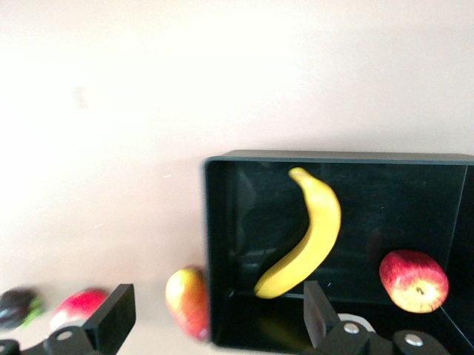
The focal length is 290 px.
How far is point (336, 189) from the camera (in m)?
0.380
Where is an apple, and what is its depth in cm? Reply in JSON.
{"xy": [414, 280], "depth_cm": 33.2}
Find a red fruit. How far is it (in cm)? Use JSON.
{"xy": [78, 308], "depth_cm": 42.7}
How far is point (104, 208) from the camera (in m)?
0.434
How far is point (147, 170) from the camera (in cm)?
40.9
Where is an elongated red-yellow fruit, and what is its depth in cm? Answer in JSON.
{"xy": [188, 302], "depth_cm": 40.2}
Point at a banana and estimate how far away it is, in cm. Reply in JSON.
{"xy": [308, 237], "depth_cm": 37.4}
